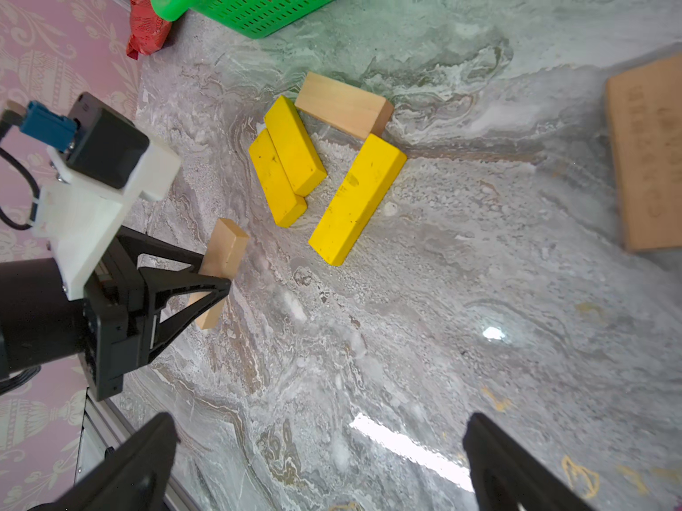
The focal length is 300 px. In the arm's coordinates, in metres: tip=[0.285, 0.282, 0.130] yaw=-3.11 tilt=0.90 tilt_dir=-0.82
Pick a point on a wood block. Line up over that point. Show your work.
Wood block: pixel (358, 112)
Going straight down, the gripper lands at: (438, 376)
Gap right in the picture ≈ -0.041 m
Gap up in the picture ≈ 0.174 m
Picture right, in the arm's axes = (cos(yaw), sin(yaw)) = (cos(-3.11), sin(-3.11)) = (-1.000, -0.032)
Picture up, in the arm's axes = (-sin(yaw), cos(yaw)) = (0.032, -1.000)
Move = gap right × picture right + gap up × picture up = -0.041 × (-1.000, -0.032) + 0.174 × (0.032, -1.000) = (0.047, -0.173) m
Target = tip + move = (0.285, 0.282) + (0.047, -0.173) = (0.332, 0.109) m
Length of the move = √(0.047² + (-0.173)²) = 0.179 m
Already lined up (within 0.02 m)? 0.179 ≥ 0.02, so no
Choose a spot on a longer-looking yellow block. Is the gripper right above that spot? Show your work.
Longer-looking yellow block: pixel (379, 161)
Going straight down, the gripper lands at: (438, 376)
Gap right in the picture ≈ -0.026 m
Gap up in the picture ≈ 0.133 m
Picture right, in the arm's axes = (cos(yaw), sin(yaw)) = (cos(-3.11), sin(-3.11)) = (-1.000, -0.032)
Picture up, in the arm's axes = (-sin(yaw), cos(yaw)) = (0.032, -1.000)
Move = gap right × picture right + gap up × picture up = -0.026 × (-1.000, -0.032) + 0.133 × (0.032, -1.000) = (0.030, -0.132) m
Target = tip + move = (0.285, 0.282) + (0.030, -0.132) = (0.315, 0.150) m
Length of the move = √(0.030² + (-0.132)²) = 0.135 m
Lined up (within 0.02 m)? 0.135 ≥ 0.02, so no
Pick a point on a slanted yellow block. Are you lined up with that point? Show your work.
Slanted yellow block: pixel (296, 152)
Going straight down, the gripper lands at: (438, 376)
Gap right in the picture ≈ -0.104 m
Gap up in the picture ≈ 0.165 m
Picture right, in the arm's axes = (cos(yaw), sin(yaw)) = (cos(-3.11), sin(-3.11)) = (-1.000, -0.032)
Picture up, in the arm's axes = (-sin(yaw), cos(yaw)) = (0.032, -1.000)
Move = gap right × picture right + gap up × picture up = -0.104 × (-1.000, -0.032) + 0.165 × (0.032, -1.000) = (0.109, -0.162) m
Target = tip + move = (0.285, 0.282) + (0.109, -0.162) = (0.394, 0.120) m
Length of the move = √(0.109² + (-0.162)²) = 0.195 m
Lined up (within 0.02 m)? 0.195 ≥ 0.02, so no
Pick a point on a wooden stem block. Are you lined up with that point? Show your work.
Wooden stem block: pixel (228, 239)
Going straight down, the gripper lands at: (438, 376)
Gap right in the picture ≈ -0.140 m
Gap up in the picture ≈ 0.090 m
Picture right, in the arm's axes = (cos(yaw), sin(yaw)) = (cos(-3.11), sin(-3.11)) = (-1.000, -0.032)
Picture up, in the arm's axes = (-sin(yaw), cos(yaw)) = (0.032, -1.000)
Move = gap right × picture right + gap up × picture up = -0.140 × (-1.000, -0.032) + 0.090 × (0.032, -1.000) = (0.143, -0.086) m
Target = tip + move = (0.285, 0.282) + (0.143, -0.086) = (0.428, 0.196) m
Length of the move = √(0.143² + (-0.086)²) = 0.167 m
Lined up (within 0.02 m)? 0.167 ≥ 0.02, so no
